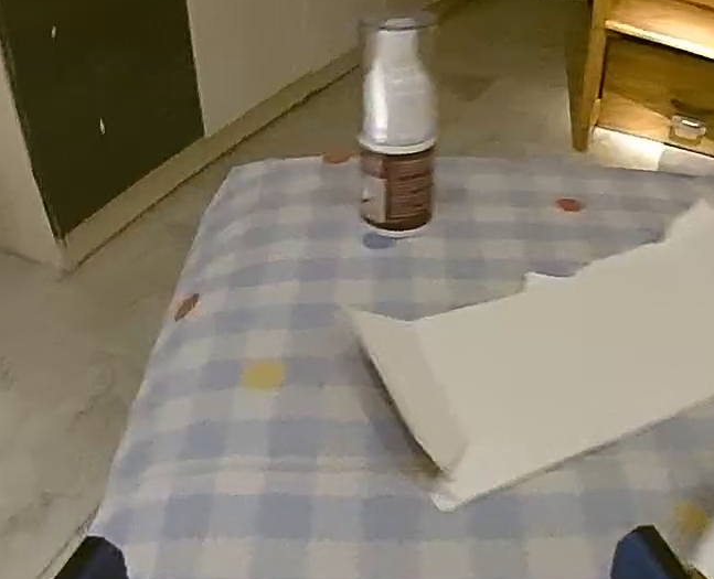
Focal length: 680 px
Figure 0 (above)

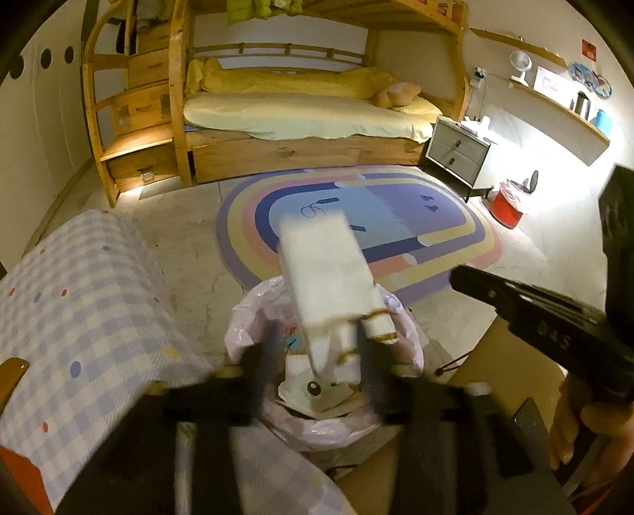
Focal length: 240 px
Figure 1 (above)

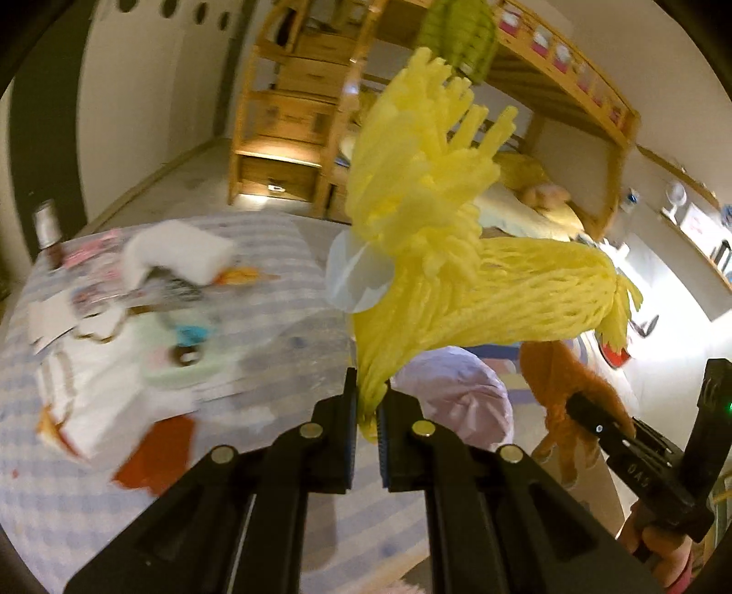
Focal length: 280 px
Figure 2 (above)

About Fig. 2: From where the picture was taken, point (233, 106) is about 186.0 cm away.
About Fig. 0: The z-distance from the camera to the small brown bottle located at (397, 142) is 27.8 cm.
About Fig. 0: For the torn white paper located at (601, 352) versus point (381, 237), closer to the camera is the torn white paper located at (601, 352).
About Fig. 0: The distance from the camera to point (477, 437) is 21.0 cm.
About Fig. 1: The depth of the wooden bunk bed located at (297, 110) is 102.8 cm.
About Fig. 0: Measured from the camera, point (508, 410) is 21.8 cm away.
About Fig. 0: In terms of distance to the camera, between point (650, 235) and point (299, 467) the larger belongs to point (650, 235).
